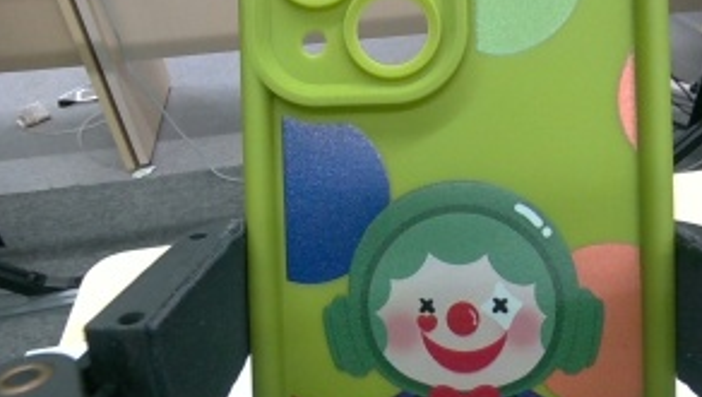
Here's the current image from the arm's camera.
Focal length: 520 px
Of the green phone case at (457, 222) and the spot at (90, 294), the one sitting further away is the spot at (90, 294).
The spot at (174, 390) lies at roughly 7 cm from the camera.
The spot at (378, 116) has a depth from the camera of 9 cm.
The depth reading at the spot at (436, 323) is 9 cm.
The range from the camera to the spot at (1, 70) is 140 cm.
